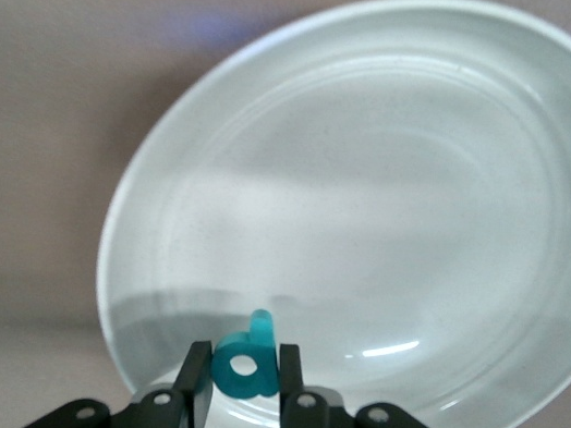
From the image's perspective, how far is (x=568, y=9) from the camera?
14.4cm

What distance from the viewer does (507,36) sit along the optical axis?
0.126m

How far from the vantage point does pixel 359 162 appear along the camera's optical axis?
0.491 ft

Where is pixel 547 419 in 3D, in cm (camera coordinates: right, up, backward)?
(14.3, -11.2, -23.1)

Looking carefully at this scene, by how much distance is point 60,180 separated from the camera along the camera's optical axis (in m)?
0.145

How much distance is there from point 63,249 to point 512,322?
0.189 meters

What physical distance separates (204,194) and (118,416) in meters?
0.072

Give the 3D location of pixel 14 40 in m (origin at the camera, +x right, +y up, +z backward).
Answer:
(-0.083, 0.053, -0.126)

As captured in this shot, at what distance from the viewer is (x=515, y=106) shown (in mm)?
143

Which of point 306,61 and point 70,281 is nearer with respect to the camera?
point 306,61

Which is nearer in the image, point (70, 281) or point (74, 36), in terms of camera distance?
point (74, 36)

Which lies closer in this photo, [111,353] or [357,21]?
[357,21]

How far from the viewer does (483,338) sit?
19.0 centimetres

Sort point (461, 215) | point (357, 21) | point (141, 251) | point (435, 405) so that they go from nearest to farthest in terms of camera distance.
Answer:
point (357, 21), point (141, 251), point (461, 215), point (435, 405)

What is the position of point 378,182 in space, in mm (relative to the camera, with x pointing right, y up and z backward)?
(34, 11, -154)

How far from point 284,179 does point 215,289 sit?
0.051 meters

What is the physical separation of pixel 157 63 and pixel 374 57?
2.69 inches

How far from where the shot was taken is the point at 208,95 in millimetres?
120

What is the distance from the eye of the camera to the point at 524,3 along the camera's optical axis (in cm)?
14.2

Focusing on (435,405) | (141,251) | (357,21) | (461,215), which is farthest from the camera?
(435,405)

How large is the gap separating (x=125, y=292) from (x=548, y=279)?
16.8cm

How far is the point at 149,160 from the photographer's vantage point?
0.407 ft

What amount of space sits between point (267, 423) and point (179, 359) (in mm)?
54
